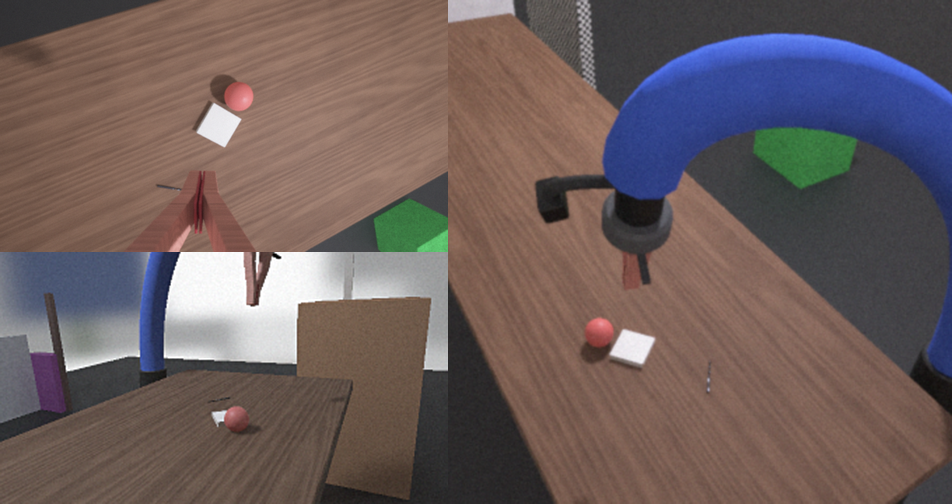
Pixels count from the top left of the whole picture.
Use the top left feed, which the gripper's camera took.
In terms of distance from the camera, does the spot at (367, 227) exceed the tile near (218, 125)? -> Yes.
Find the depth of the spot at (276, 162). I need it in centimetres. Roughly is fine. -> Roughly 42 centimetres.
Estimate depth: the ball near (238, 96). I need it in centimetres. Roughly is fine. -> Roughly 33 centimetres.
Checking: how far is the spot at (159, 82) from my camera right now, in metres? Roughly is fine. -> Roughly 0.33 metres.
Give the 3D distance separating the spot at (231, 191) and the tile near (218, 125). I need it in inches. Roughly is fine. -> Roughly 5 inches.
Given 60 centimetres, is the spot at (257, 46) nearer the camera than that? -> Yes.
